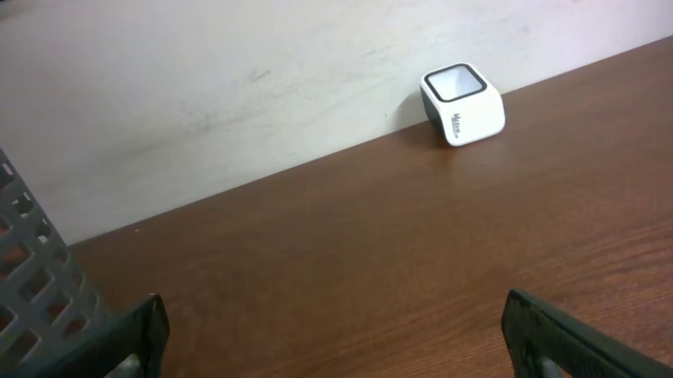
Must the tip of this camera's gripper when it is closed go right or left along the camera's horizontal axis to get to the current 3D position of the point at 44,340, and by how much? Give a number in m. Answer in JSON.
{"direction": "left", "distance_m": 0.193}

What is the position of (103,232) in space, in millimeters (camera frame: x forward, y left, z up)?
(672, 466, -85)

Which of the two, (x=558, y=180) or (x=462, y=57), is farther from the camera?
(x=462, y=57)

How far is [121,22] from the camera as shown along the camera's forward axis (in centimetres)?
51.2

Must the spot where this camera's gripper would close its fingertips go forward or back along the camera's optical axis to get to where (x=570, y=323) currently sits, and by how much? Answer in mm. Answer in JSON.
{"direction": "back", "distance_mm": 23}

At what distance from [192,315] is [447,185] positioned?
341 mm

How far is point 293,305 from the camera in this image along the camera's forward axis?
344mm

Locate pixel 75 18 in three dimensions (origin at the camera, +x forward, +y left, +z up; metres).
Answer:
(0.504, 0.393, 0.257)

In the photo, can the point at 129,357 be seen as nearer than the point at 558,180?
Yes

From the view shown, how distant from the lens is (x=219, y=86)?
0.568 meters

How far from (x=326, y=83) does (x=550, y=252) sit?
426 mm

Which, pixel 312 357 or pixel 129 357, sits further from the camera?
pixel 312 357

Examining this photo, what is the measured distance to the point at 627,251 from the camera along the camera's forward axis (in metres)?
0.280

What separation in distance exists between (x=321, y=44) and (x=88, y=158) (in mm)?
454

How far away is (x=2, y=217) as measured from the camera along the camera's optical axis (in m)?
0.234

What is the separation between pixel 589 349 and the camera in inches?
2.51

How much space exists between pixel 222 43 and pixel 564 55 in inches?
23.41

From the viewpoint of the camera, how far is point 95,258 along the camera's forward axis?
0.568 meters

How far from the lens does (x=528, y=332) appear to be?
3.13 inches

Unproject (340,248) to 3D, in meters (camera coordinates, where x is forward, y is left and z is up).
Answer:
(0.399, -0.002, -0.068)

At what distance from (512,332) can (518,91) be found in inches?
25.29

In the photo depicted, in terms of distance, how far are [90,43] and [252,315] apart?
49.2cm

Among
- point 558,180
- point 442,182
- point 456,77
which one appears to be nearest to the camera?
point 558,180

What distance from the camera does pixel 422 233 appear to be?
0.378m

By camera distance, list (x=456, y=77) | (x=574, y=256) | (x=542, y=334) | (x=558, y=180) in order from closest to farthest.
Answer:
(x=542, y=334) < (x=574, y=256) < (x=558, y=180) < (x=456, y=77)

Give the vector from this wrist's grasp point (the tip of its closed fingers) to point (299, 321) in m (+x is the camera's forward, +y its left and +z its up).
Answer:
(0.228, 0.036, -0.092)

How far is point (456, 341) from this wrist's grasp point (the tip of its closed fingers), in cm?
20.6
